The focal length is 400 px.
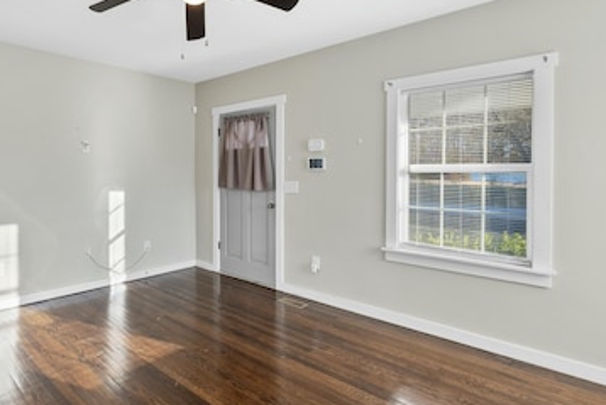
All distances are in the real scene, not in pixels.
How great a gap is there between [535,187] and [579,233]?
14.2 inches

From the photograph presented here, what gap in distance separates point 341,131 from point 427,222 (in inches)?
43.7

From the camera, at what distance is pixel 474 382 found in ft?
9.44

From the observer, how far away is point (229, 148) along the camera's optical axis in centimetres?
482

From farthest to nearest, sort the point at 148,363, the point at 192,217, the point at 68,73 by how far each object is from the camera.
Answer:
the point at 192,217 → the point at 68,73 → the point at 148,363

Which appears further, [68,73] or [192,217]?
[192,217]

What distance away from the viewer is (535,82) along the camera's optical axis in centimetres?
306

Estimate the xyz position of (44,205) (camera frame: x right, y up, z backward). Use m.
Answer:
(-2.62, -0.04, -3.59)

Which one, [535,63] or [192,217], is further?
[192,217]

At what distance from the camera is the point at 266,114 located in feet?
14.9

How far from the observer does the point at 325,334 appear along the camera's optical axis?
342 centimetres

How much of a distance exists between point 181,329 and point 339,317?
1.42 metres

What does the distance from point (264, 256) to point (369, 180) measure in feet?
5.08

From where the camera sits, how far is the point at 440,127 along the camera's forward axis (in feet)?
11.6

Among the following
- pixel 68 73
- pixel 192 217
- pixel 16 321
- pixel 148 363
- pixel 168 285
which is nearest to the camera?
pixel 148 363

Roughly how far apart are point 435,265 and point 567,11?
193 centimetres

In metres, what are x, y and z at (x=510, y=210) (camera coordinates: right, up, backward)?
(1.39, -0.04, -3.29)

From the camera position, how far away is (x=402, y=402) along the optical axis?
2534 mm

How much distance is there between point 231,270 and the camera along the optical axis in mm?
4971

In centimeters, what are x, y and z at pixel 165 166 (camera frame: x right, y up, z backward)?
(-179, 45, -482)

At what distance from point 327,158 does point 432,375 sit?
2.03 meters

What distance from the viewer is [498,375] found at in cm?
301

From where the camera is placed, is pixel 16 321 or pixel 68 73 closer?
pixel 16 321
